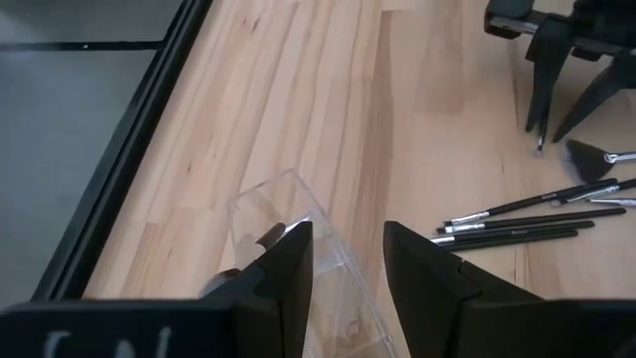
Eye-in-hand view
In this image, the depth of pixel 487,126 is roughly 30 cm.
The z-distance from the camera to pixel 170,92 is 40 cm.
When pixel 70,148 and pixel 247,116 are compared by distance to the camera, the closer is pixel 247,116.
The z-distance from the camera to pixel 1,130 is 178 cm.
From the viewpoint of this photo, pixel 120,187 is 34 cm away.
